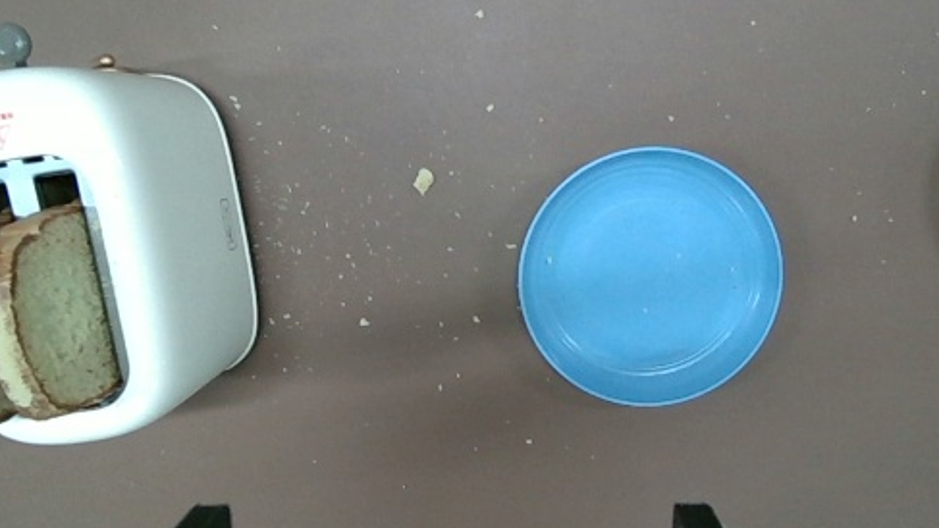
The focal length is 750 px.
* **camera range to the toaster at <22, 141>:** 41.5 centimeters
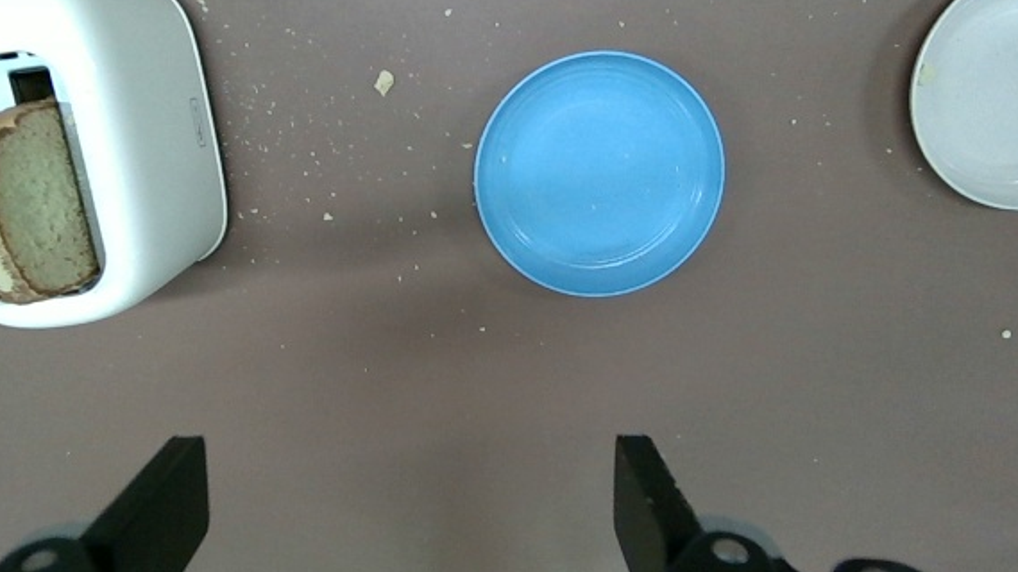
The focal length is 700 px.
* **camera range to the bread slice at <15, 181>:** 36.9 centimeters
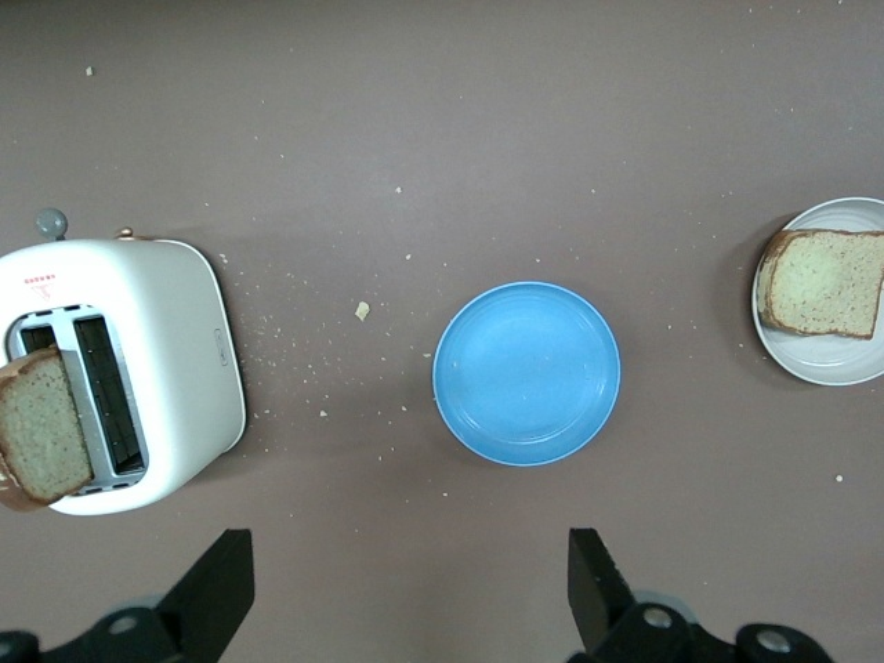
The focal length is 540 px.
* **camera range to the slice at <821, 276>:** 54.6 centimeters
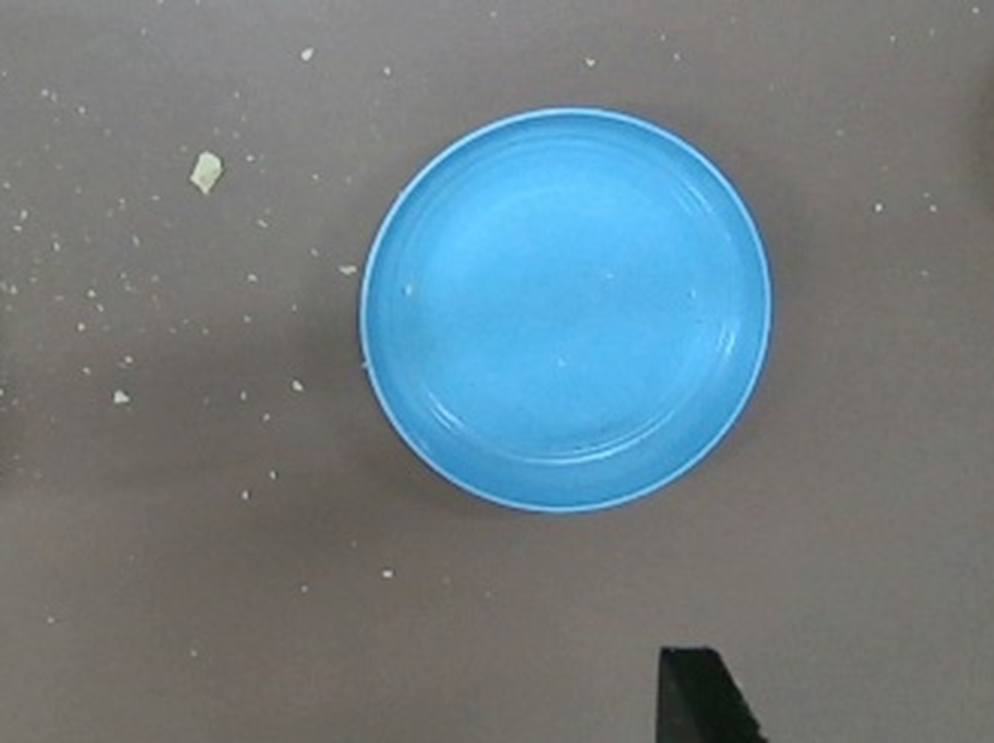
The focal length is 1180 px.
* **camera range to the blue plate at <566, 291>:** 58.1 centimeters
